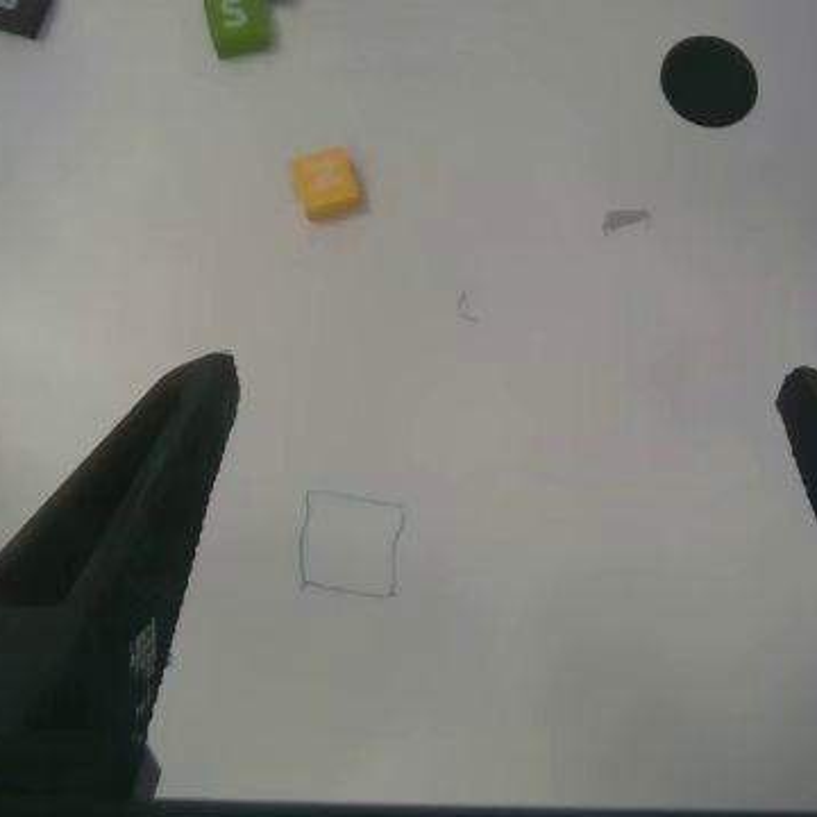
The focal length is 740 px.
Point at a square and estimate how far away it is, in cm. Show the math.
Position in the image: (352, 529)
Endpoints: (300, 537), (396, 551)
Apparent span = sqrt((396 - 300)**2 + (551 - 537)**2) = 97 px
Actual span ~ 5.0 cm
Depth = focal length * actual span / apparent span = 740 * 5.0 / 97 = 38.1 cm
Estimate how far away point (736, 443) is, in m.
0.401
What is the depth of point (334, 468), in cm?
38.3
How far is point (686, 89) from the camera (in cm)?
42.9
